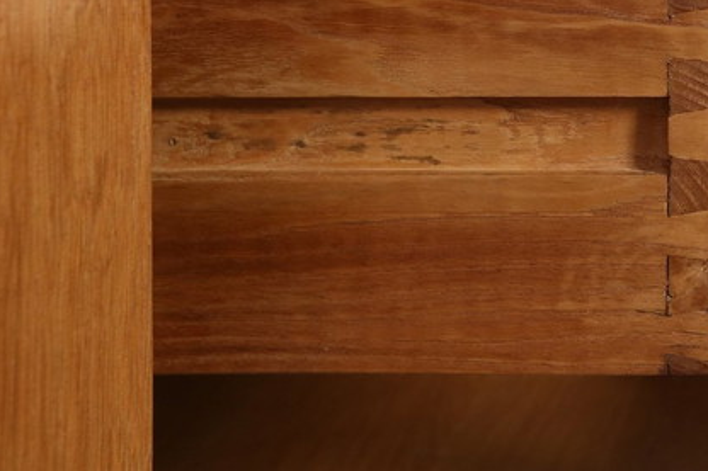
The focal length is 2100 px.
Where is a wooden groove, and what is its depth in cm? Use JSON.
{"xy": [414, 135], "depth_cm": 47.3}
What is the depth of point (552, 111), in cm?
47.0
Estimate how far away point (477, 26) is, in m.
0.466
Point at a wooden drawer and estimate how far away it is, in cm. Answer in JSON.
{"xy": [455, 138], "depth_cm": 47.3}
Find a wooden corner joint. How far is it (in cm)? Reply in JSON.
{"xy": [698, 204], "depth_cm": 46.7}
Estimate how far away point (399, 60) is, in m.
0.468
